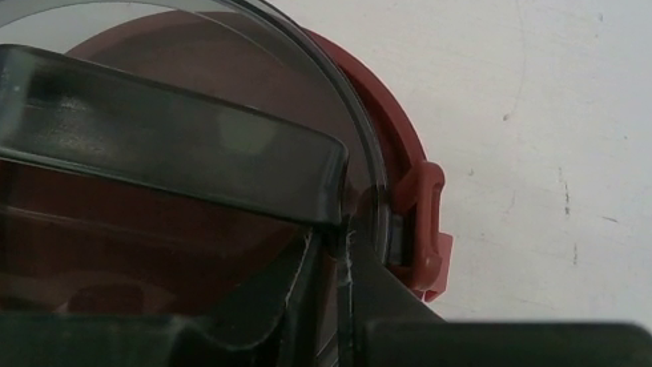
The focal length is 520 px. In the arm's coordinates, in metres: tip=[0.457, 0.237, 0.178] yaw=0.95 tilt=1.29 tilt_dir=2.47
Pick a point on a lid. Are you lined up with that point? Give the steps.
Lid: at (56, 242)
Going straight down, the gripper lands at: (332, 229)
Offset right in the picture ≈ -0.076 m
Offset up in the picture ≈ -0.006 m
Picture right, in the arm's axes = (cos(yaw), sin(yaw)) = (cos(0.95), sin(0.95)) = (0.582, 0.813)
Picture up, in the arm's axes = (-sin(yaw), cos(yaw)) = (-0.813, 0.582)
Move = offset right × picture right + offset up × picture up = -0.076 × (0.582, 0.813) + (-0.006) × (-0.813, 0.582) = (-0.039, -0.065) m
New position = tip + move = (0.457, 0.237) + (-0.039, -0.065) = (0.418, 0.172) m
Distance to move = √((-0.039)² + (-0.065)²) = 0.076 m
Lined up (within 0.02 m)? 0.076 ≥ 0.02, so no
